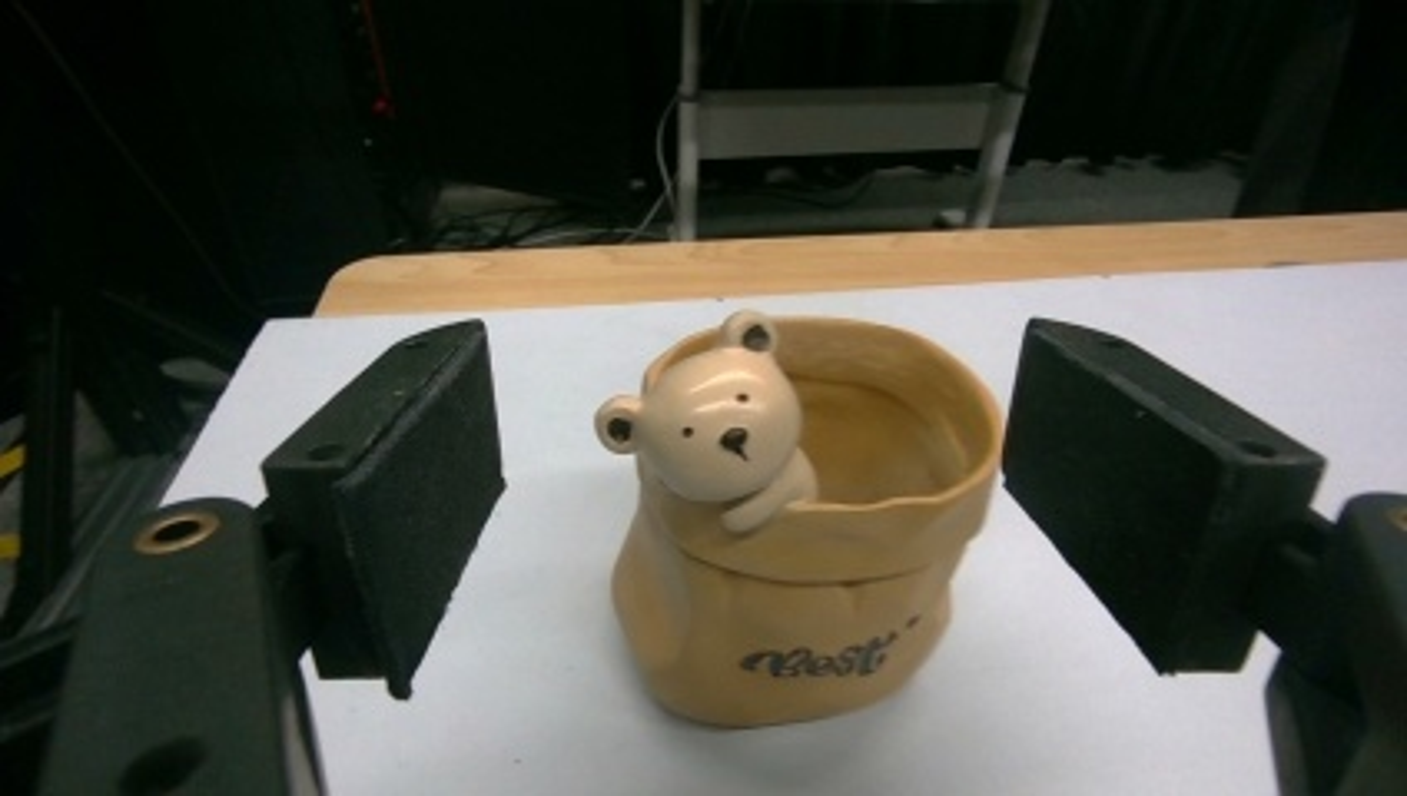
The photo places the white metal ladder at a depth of 1.667 metres.
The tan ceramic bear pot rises 0.104 metres from the table.
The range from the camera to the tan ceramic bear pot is 0.139 metres.
